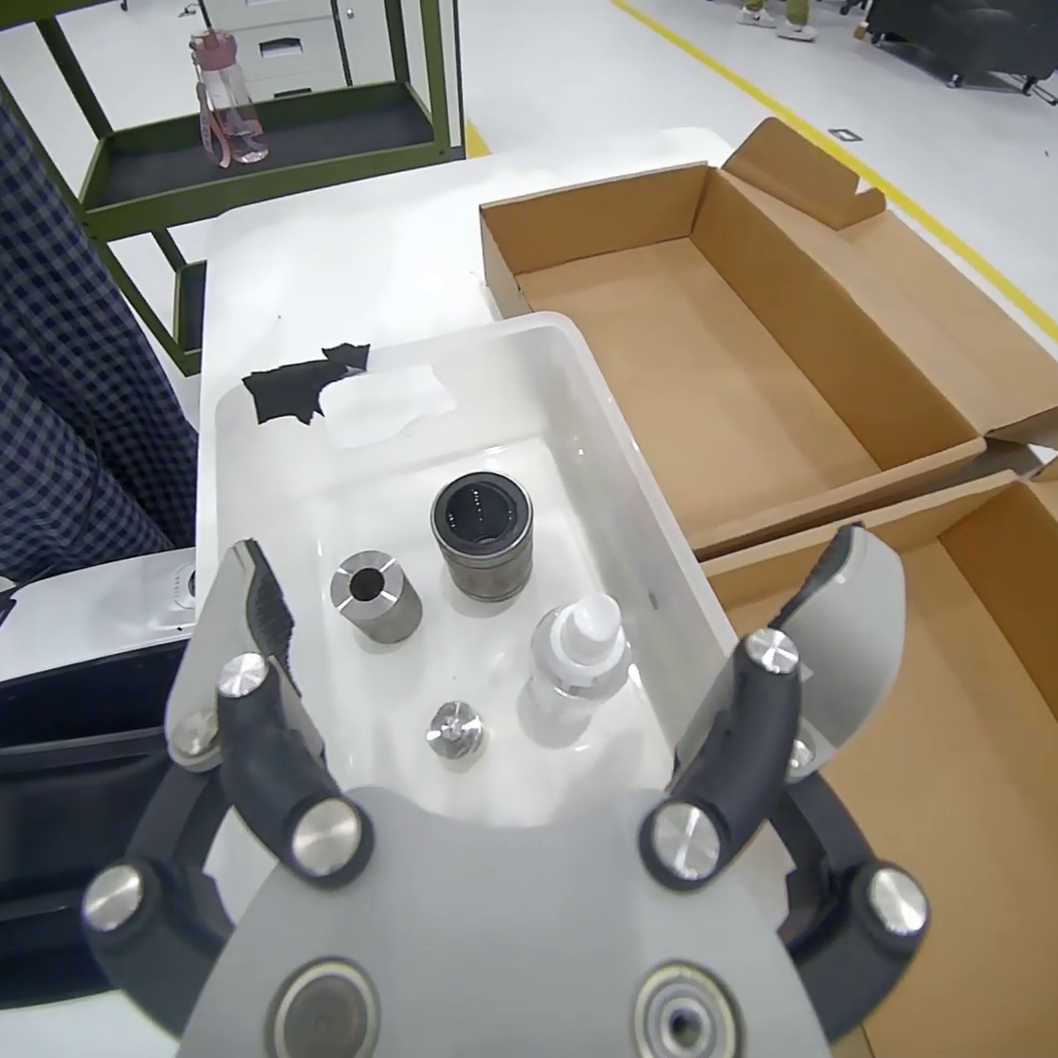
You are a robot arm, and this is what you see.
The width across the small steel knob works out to 2.6 cm.
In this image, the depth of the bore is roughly 25.8 cm.
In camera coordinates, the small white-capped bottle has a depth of 15.7 cm.
